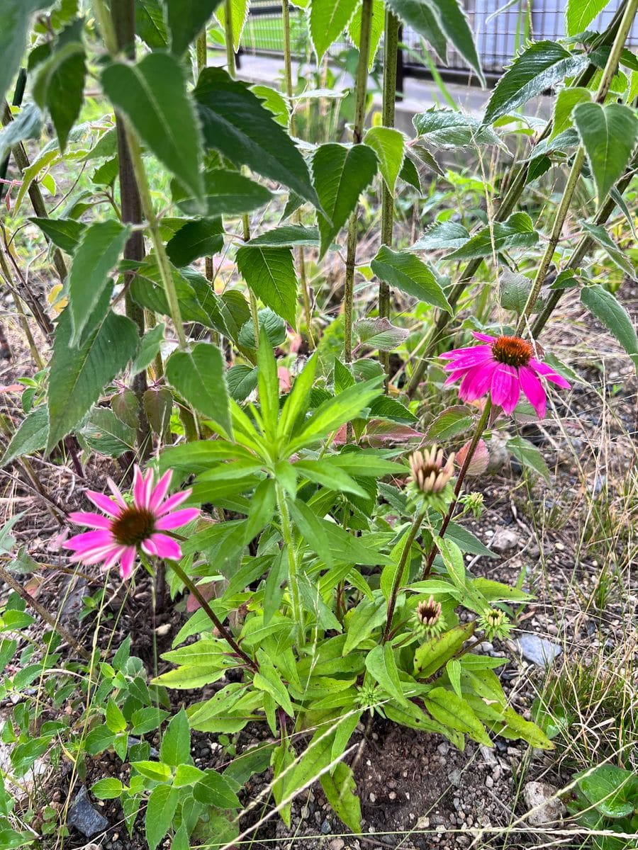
Q: The lance-shaped leaf at pixel (86,365) or the stone at pixel (85,816), farther from camera?
A: That would be the stone.
Q: Which is nearer in depth, the pink coneflower flower at pixel (131,523) or the flower stem at pixel (460,480)?
A: The pink coneflower flower, it seems.
Q: Between the flower stem at pixel (460,480) and the spot at (268,457), what's the distance? A rough figure will do.
A: About 175 mm apart.
Q: Tell me how far into the scene the spot at (592,700) sits, measured from the camera. A rough figure will do.
A: I'd estimate 776 mm.
Q: How far away from the viewer does the drooping pink petal at pixel (533,390) sit? A rough figure will do.
A: Close to 629 mm.
Q: Tell me which of the spot at (268,457) and the spot at (382,416) is more distant from the lens.
A: The farther one is the spot at (382,416).
Q: Looking at this photo, what's the depth of the spot at (320,27)? A rough figure will do.
A: Close to 543 mm.
